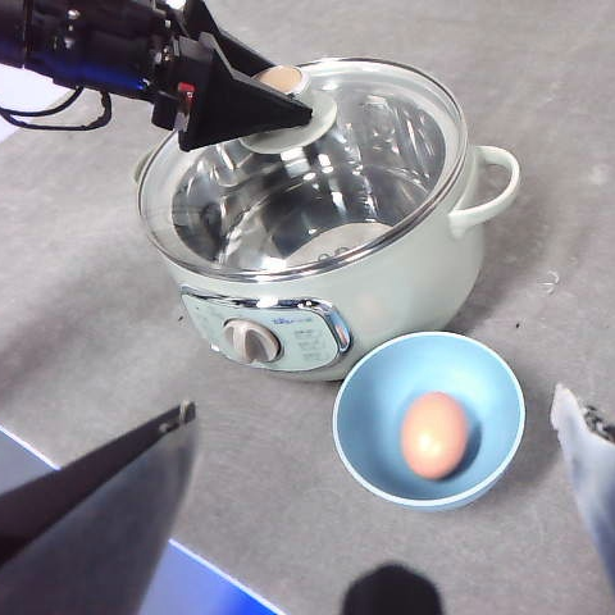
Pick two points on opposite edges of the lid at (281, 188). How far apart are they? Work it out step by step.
True span ~ 22.8 cm
Edge pixels: (163, 251), (451, 99)
Span in pixels = sqrt((451 - 163)**2 + (251 - 99)**2) = 326 px
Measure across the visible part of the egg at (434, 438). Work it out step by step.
True span ~ 5.5 cm
Edge pixels: (434, 392), (434, 478)
Span in pixels = 478 - 392 = 86 px
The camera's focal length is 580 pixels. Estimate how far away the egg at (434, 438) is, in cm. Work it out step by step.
Distance = focal length * true span / span in pixels = 580 * 5.5 / 86 = 37.1 cm
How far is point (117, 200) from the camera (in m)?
0.666
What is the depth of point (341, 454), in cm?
34.8
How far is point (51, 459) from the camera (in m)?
0.457
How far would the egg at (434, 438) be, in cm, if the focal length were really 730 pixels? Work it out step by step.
Distance = focal length * true span / span in pixels = 730 * 5.5 / 86 = 46.7 cm
